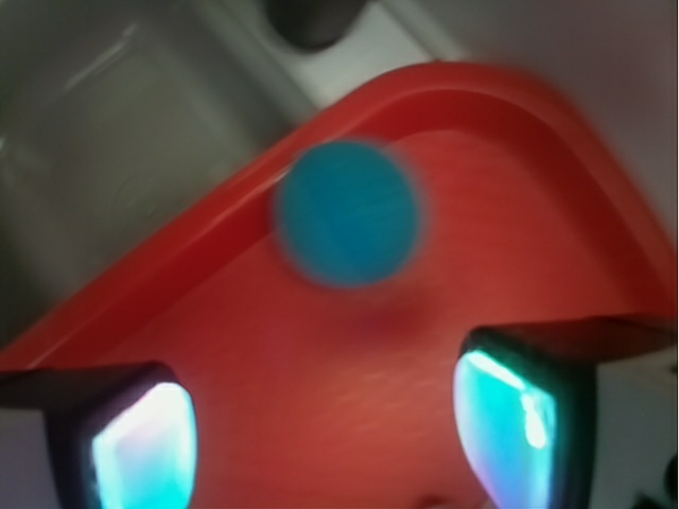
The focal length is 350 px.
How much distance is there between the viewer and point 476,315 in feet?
0.420

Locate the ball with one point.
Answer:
(350, 212)

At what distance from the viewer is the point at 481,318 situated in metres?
0.128

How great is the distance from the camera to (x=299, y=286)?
12.6 cm
